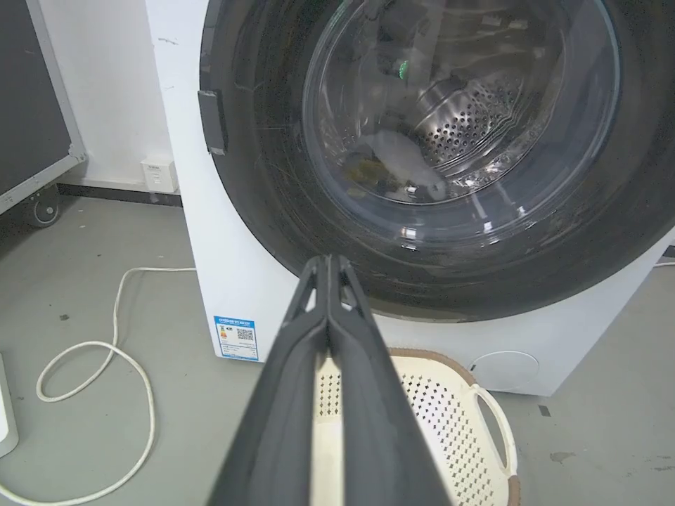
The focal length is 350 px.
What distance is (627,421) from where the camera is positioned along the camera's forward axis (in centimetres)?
61.0

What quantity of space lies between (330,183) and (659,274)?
41.91 inches

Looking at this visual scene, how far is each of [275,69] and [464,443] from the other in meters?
0.534

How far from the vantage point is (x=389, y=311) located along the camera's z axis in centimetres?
45.3

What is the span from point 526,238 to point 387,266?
0.160 metres

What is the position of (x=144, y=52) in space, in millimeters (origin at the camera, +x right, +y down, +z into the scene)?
(-483, -502, 820)

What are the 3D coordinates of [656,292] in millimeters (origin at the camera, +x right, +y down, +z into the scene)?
(842, 104, 890)

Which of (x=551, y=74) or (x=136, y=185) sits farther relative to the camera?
(x=136, y=185)

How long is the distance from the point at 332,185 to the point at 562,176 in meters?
0.258

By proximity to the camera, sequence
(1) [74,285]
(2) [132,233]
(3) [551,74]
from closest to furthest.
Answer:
(3) [551,74] < (1) [74,285] < (2) [132,233]

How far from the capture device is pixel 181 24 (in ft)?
1.030

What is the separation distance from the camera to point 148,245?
0.935 meters

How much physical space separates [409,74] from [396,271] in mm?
222

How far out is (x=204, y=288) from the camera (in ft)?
1.715

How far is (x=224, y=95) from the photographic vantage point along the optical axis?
0.324 meters

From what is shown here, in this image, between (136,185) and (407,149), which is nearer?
(407,149)

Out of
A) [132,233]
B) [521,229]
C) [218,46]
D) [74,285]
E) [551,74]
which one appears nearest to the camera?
[218,46]

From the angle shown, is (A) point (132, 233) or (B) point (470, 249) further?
(A) point (132, 233)

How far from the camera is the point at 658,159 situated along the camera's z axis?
0.309 metres

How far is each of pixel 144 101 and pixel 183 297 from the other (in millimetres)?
554

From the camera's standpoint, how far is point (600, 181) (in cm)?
34.2

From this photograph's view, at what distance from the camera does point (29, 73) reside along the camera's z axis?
0.782m

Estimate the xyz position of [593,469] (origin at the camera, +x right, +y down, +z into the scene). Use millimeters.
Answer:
(410, 349, 543)
